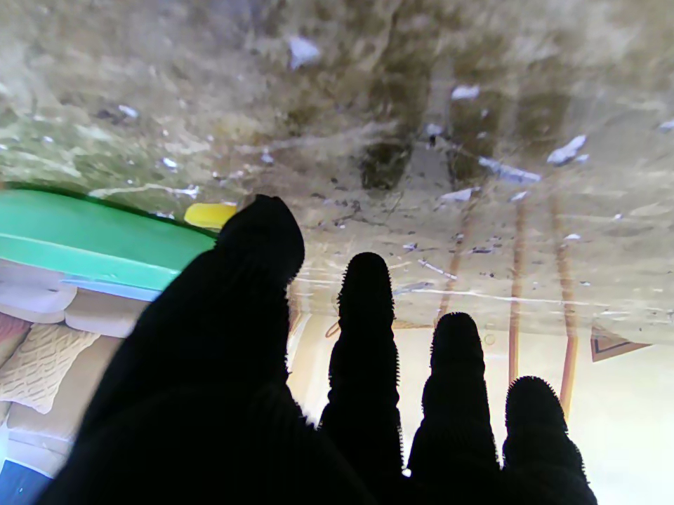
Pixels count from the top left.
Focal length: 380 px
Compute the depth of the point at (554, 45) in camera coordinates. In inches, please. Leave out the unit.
2.4
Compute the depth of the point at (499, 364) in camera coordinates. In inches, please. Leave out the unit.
19.3
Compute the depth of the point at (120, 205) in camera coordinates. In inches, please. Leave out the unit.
6.9
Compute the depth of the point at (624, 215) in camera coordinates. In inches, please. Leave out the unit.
4.6
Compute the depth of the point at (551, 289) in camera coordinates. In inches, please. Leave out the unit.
8.8
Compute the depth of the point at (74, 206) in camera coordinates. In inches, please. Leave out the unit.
6.5
